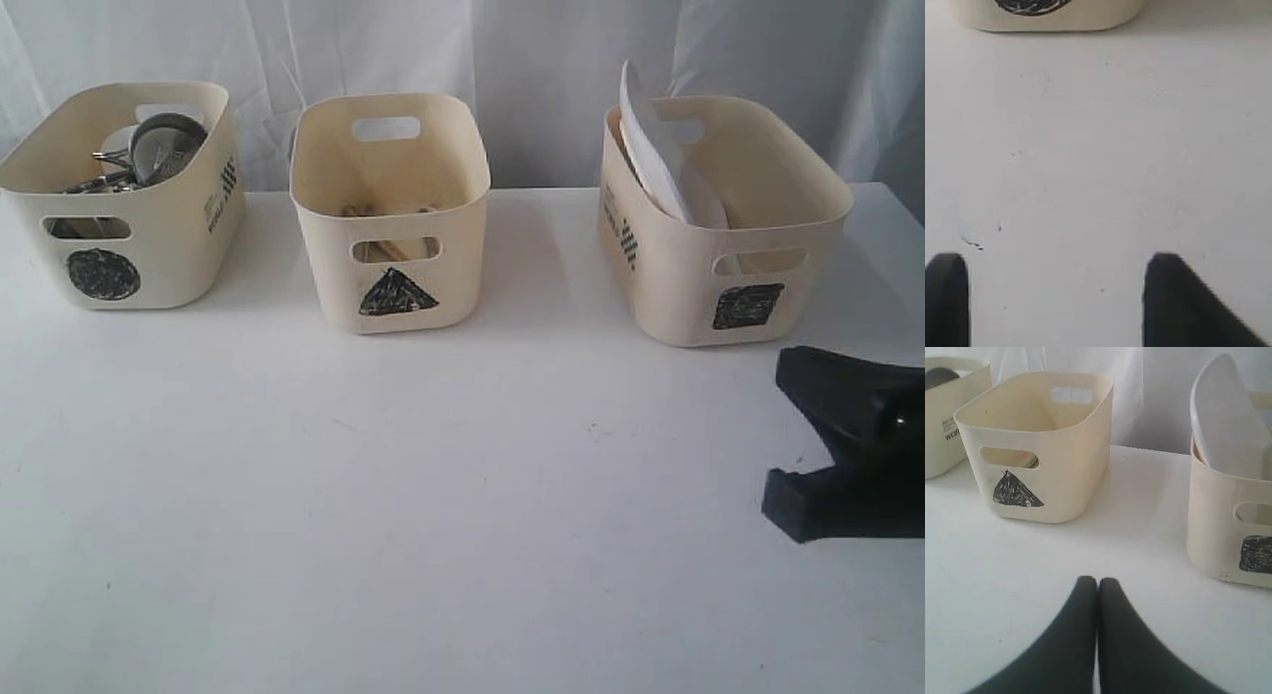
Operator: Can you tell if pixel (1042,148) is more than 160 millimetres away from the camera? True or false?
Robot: True.
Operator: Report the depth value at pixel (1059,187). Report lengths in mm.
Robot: 366
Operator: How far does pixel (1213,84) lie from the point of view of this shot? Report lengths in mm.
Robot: 447
